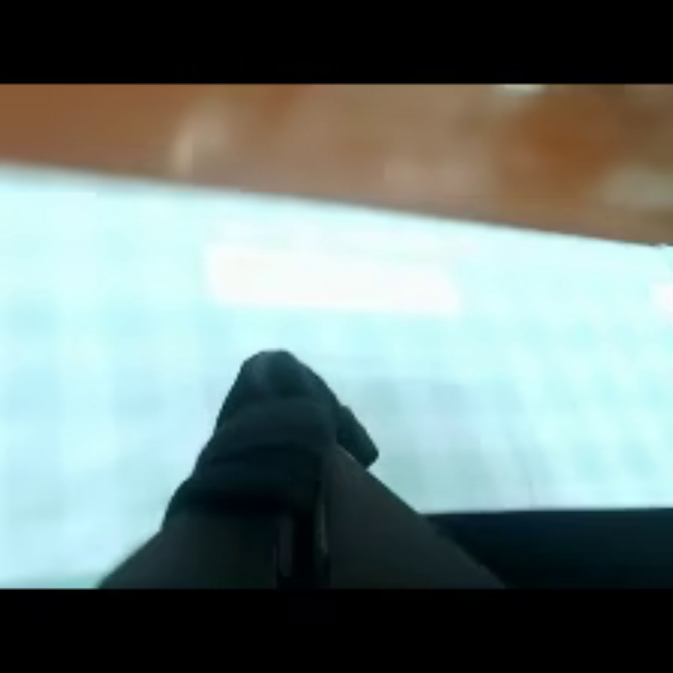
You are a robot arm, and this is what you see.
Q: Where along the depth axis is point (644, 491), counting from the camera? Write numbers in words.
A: twenty-eight inches
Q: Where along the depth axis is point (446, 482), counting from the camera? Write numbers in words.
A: twenty-five inches
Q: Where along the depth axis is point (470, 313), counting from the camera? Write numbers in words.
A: thirty inches
